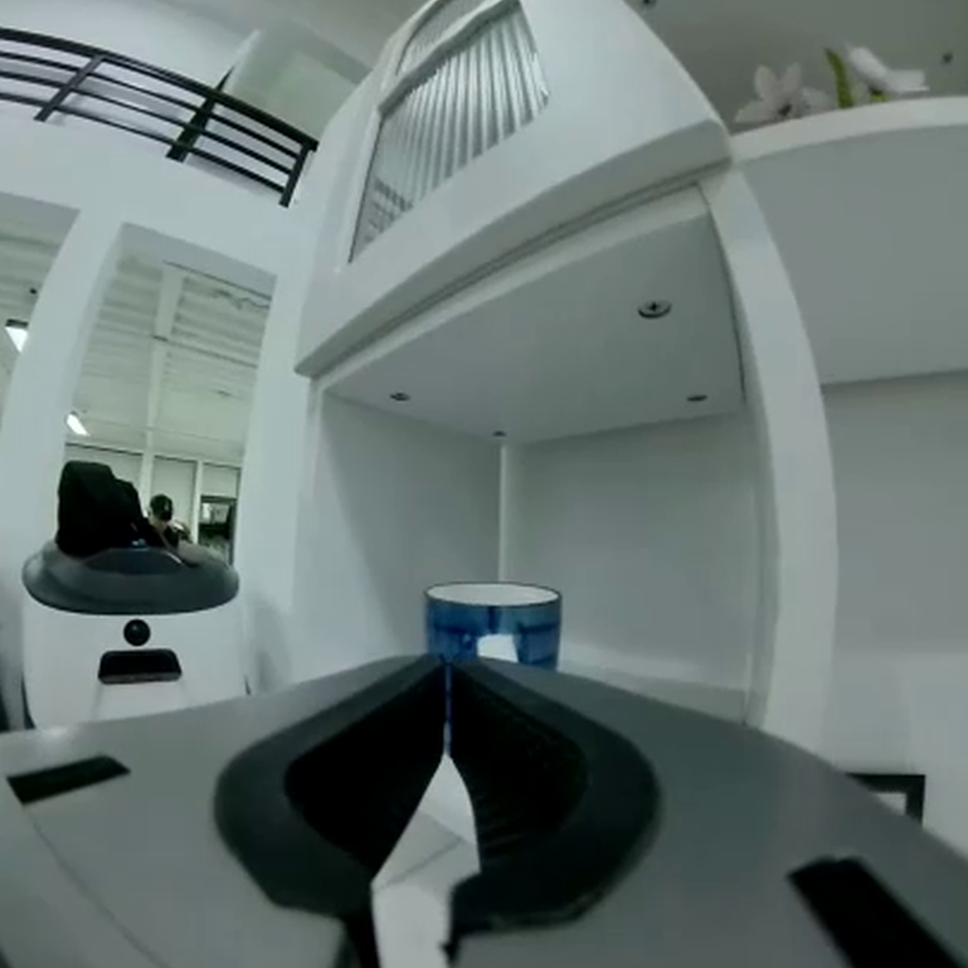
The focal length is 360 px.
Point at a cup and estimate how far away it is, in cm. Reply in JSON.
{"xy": [494, 618], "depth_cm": 16.0}
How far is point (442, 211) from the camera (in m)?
0.16
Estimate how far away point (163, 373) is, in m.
2.70
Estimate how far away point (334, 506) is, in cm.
26.3
